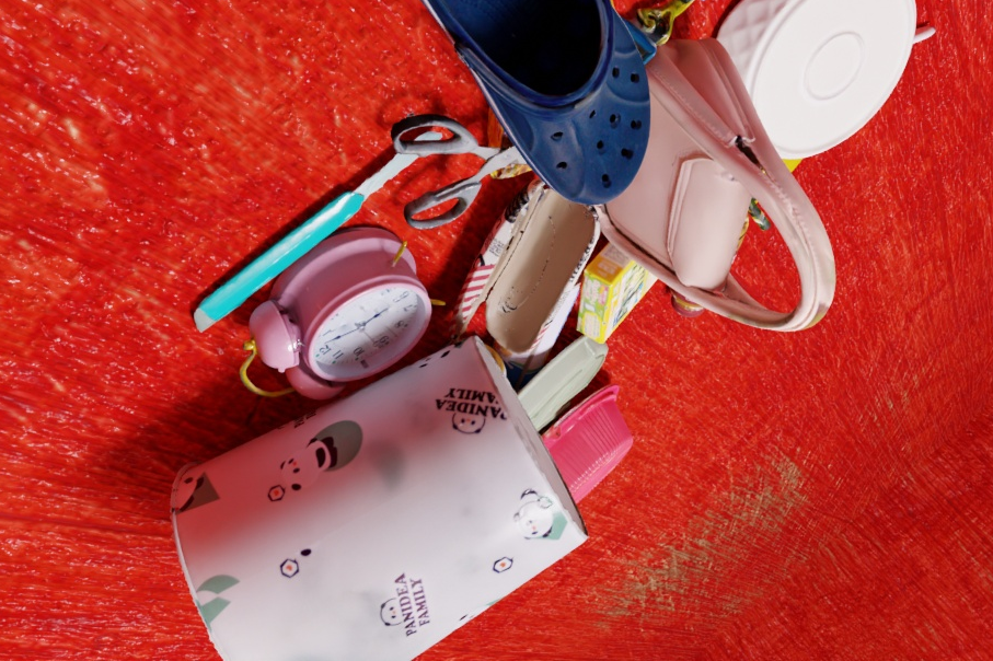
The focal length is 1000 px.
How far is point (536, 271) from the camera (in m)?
0.79
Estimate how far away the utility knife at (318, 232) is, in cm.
70.7
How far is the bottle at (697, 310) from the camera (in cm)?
101.3
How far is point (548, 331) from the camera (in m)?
0.90
